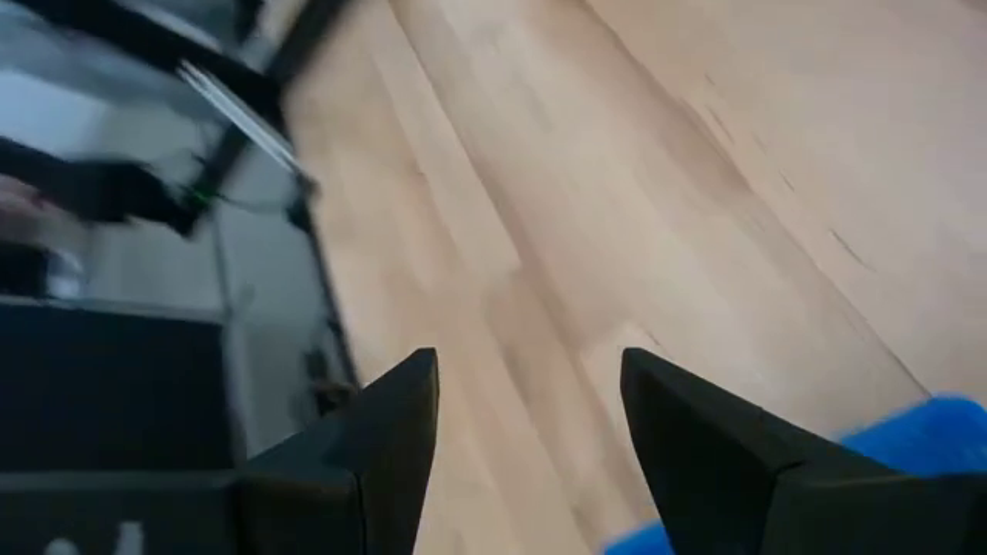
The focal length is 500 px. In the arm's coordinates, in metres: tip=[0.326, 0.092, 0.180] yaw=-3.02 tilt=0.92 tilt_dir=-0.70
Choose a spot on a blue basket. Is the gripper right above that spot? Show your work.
Blue basket: pixel (927, 441)
Going straight down, the gripper lands at: (765, 393)
Offset right in the picture ≈ 0.059 m
Offset up in the picture ≈ -0.019 m
Picture right, in the arm's axes = (cos(yaw), sin(yaw)) = (cos(-3.02), sin(-3.02)) = (-0.993, -0.121)
Picture up, in the arm's axes = (-sin(yaw), cos(yaw)) = (0.121, -0.993)
Move = offset right × picture right + offset up × picture up = 0.059 × (-0.993, -0.121) + (-0.019) × (0.121, -0.993) = (-0.061, 0.012) m
New position = tip + move = (0.326, 0.092) + (-0.061, 0.012) = (0.265, 0.104) m
Distance to move = √((-0.061)² + 0.012²) = 0.062 m
Lined up (within 0.02 m)? 0.062 ≥ 0.02, so no
